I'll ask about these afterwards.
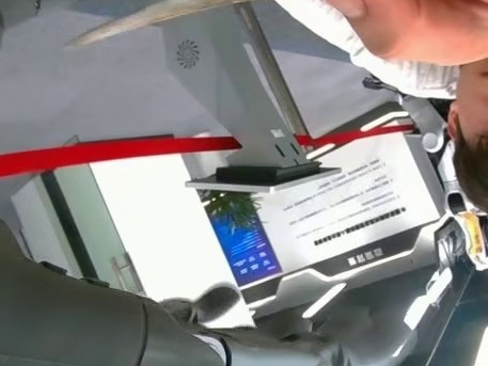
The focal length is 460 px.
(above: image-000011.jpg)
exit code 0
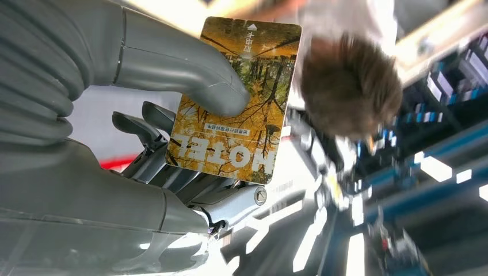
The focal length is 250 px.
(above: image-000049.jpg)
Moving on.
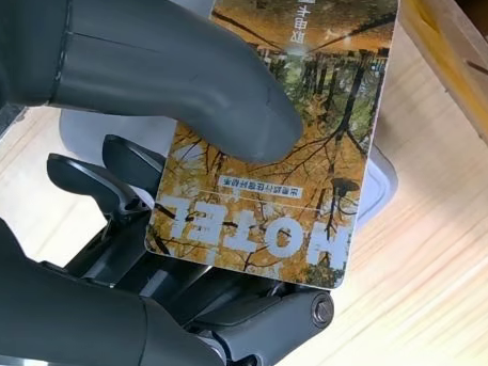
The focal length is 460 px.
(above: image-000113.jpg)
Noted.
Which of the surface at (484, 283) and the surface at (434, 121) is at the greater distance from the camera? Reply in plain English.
The surface at (484, 283) is the farther one.
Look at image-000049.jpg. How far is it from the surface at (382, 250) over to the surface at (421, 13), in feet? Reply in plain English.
It's about 6.6 feet.
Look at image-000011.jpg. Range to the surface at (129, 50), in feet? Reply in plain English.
It's roughly 7.8 feet from the lens.
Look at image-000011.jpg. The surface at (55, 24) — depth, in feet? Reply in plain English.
Maybe 6.5 feet.
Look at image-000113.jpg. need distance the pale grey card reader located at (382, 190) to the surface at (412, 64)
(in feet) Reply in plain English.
Close to 0.2 feet.
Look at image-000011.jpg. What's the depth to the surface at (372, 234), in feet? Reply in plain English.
Roughly 18.5 feet.
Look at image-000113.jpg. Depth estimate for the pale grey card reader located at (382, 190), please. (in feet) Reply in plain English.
The depth is 0.6 feet.
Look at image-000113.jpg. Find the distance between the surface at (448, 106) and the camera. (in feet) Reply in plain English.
Somewhere near 0.7 feet.
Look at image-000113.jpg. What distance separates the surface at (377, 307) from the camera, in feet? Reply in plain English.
Somewhere near 0.8 feet.
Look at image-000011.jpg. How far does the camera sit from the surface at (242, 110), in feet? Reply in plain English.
About 4.7 feet from the camera.
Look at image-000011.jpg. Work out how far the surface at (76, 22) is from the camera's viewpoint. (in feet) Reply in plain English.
It's roughly 6.7 feet from the lens.
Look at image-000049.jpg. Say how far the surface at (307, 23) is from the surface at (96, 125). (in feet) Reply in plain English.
Looks like 6.9 feet.
